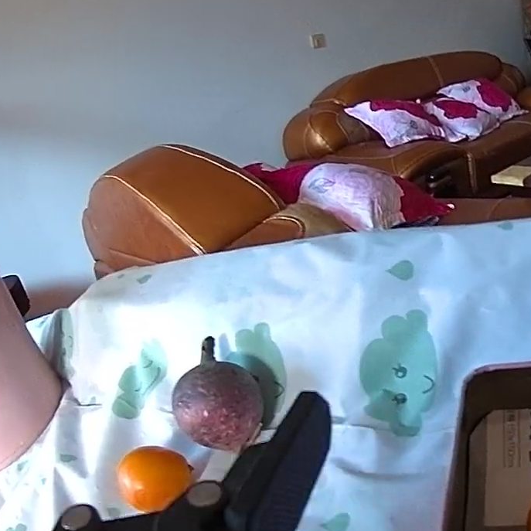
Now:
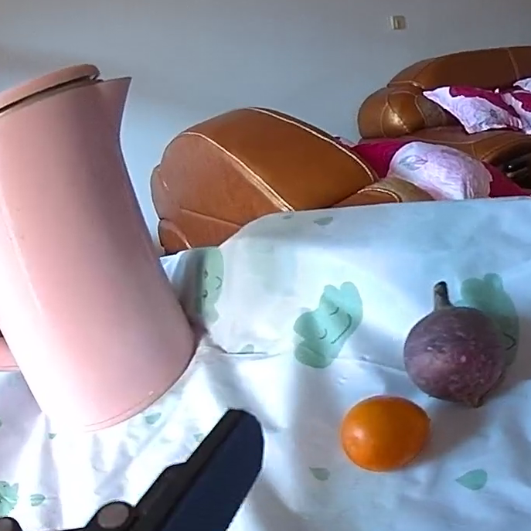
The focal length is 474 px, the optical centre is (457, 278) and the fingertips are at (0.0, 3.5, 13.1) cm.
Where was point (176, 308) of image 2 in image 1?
[42, 366]
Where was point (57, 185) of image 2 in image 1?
out of view
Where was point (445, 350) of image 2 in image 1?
[190, 406]
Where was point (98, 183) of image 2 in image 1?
out of view
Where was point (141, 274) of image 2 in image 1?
[4, 341]
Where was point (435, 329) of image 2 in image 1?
[183, 386]
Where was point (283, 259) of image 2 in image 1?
[110, 318]
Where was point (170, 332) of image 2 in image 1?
[35, 389]
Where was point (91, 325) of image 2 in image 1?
out of view
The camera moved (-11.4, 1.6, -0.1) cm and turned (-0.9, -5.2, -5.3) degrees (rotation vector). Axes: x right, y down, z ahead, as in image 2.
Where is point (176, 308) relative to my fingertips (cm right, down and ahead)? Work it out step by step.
Match in image 1: (42, 366)
Lens distortion: too large to triangulate
Estimated depth: about 30.1 cm
Right of the camera: about -20.5 cm
Down from the camera: about 2.1 cm
Offset = (right, down, depth) - fingertips = (-20.5, 2.1, 30.1) - (0.0, 3.5, 13.1) = (-20.5, -1.4, 17.0) cm
Would the fingertips close on that exact spot? no
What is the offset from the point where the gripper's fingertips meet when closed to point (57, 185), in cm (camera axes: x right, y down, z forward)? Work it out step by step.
Match in image 1: out of view, so can't triangulate
Estimated depth: about 19.0 cm
Right of the camera: about -22.3 cm
Down from the camera: about -5.2 cm
Offset = (right, down, depth) - fingertips = (-22.3, -5.2, 19.0) - (0.0, 3.5, 13.1) = (-22.3, -8.7, 5.9) cm
Would the fingertips close on that exact spot? no
